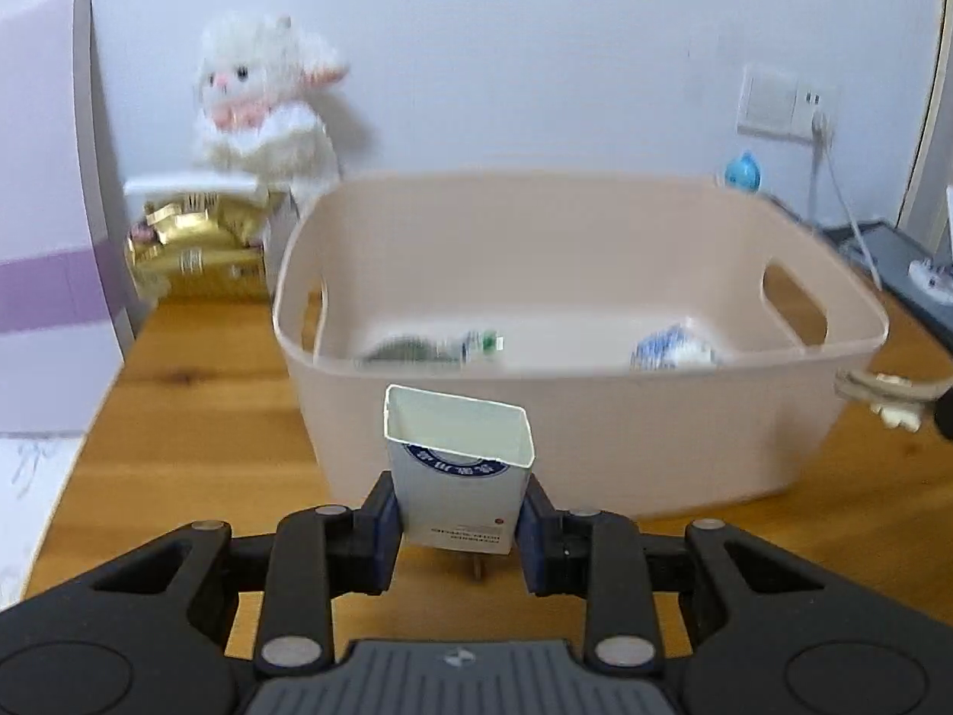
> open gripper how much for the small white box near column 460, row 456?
30 millimetres.
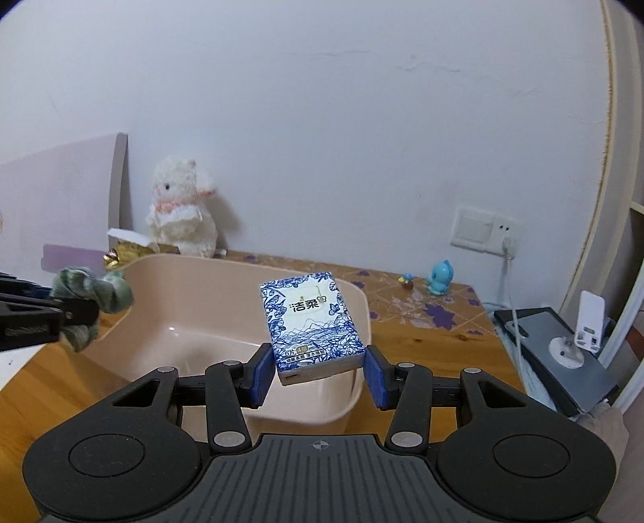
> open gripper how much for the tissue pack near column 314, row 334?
40 millimetres.
